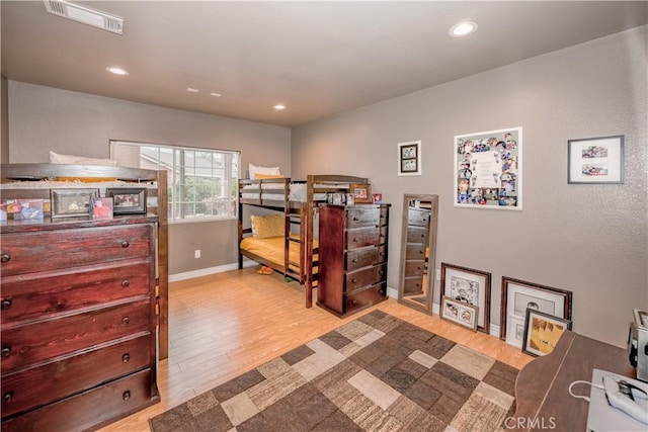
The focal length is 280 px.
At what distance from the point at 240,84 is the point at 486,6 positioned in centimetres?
233

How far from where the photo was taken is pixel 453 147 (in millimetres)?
2961

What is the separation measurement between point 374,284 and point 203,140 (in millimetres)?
3338

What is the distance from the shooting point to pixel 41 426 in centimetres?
146

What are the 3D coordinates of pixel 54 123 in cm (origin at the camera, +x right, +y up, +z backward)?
(-314, 107, -326)

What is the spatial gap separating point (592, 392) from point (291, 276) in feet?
9.96

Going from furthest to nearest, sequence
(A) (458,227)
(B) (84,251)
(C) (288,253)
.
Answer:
(C) (288,253) → (A) (458,227) → (B) (84,251)

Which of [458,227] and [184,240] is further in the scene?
[184,240]

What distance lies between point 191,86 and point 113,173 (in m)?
1.77

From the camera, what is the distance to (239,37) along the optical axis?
208cm

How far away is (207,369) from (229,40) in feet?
8.33

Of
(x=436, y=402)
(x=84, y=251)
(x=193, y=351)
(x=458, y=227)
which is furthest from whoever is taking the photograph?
(x=458, y=227)

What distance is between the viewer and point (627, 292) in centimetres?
205

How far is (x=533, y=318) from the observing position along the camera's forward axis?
241 cm

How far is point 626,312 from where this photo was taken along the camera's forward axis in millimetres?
2062

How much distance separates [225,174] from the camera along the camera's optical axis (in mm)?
4723

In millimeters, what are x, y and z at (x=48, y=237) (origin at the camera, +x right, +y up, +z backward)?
(-1376, -106, -1398)

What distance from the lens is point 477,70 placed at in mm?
2652

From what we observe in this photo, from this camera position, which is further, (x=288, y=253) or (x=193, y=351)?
(x=288, y=253)

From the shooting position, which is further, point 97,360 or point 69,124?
point 69,124

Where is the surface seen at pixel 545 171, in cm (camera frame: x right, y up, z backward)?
(187, 38, -237)

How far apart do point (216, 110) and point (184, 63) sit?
165cm

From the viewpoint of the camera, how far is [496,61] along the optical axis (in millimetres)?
2465
